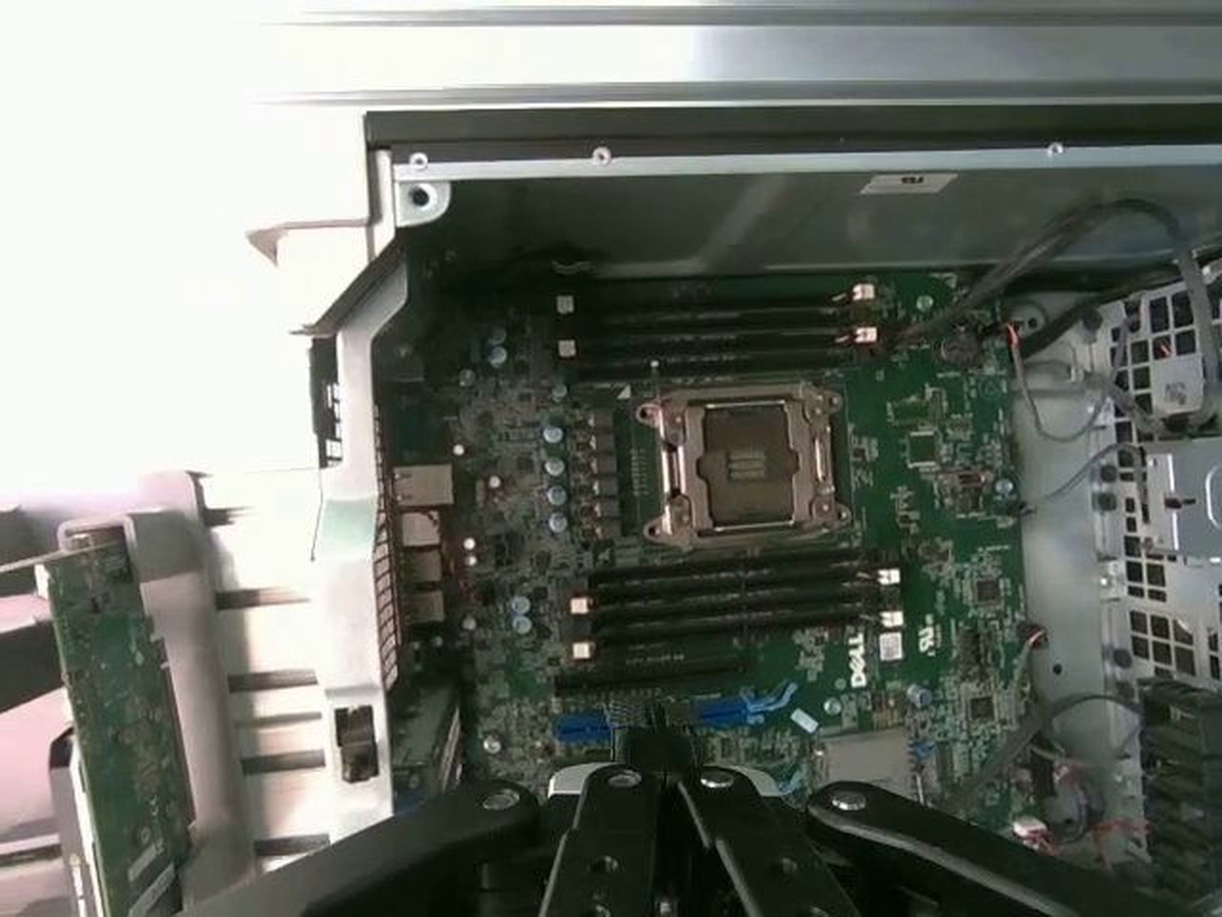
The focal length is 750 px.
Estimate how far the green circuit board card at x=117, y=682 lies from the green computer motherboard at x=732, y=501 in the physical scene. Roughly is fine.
The 3D distance between the green computer motherboard at x=732, y=501 and the green circuit board card at x=117, y=682 comes to 11 inches.
